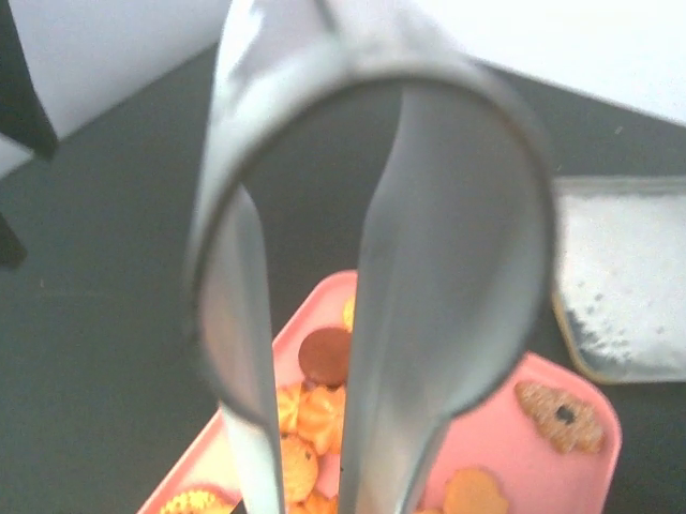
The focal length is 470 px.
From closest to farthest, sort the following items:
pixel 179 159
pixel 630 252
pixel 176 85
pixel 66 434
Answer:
1. pixel 66 434
2. pixel 630 252
3. pixel 179 159
4. pixel 176 85

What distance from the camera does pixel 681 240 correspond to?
39.6 cm

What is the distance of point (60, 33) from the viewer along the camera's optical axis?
49.7cm

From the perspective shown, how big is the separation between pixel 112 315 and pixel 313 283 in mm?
164

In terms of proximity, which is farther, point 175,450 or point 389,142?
point 389,142

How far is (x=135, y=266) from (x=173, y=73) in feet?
1.027

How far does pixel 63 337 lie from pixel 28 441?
0.079 meters

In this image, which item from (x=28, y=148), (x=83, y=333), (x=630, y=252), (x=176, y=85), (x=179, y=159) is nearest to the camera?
(x=28, y=148)

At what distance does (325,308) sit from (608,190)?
11.00 inches

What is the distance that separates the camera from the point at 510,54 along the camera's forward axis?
0.587 meters

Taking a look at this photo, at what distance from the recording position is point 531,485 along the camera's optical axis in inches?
11.16

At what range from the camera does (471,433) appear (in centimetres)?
30.2

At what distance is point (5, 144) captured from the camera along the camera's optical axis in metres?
0.473

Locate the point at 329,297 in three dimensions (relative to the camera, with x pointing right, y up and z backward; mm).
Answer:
(-11, -31, -363)

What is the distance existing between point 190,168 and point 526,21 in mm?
420

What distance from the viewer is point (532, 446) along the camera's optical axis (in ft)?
0.976

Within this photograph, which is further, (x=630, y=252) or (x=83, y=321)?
(x=630, y=252)

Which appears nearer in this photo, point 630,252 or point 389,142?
point 630,252

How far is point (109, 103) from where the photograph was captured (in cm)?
56.8

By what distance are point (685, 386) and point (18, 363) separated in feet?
1.553

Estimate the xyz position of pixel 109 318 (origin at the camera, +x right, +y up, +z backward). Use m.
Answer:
(-0.186, -0.049, -0.356)

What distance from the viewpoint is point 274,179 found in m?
0.452

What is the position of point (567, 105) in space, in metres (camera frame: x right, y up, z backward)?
(0.243, 0.165, -0.521)
